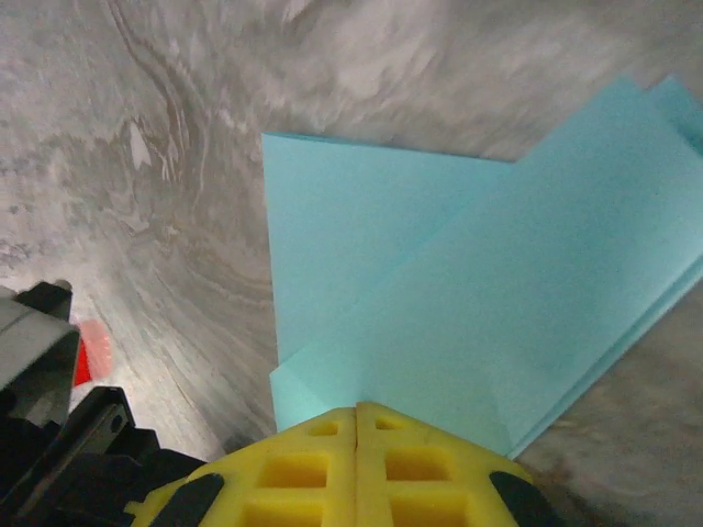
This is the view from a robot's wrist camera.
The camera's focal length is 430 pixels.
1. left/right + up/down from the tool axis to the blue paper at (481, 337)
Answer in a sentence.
For a straight-on approach to the blue paper at (481, 337), shift the end effector 1.9 cm to the right and 3.3 cm up.
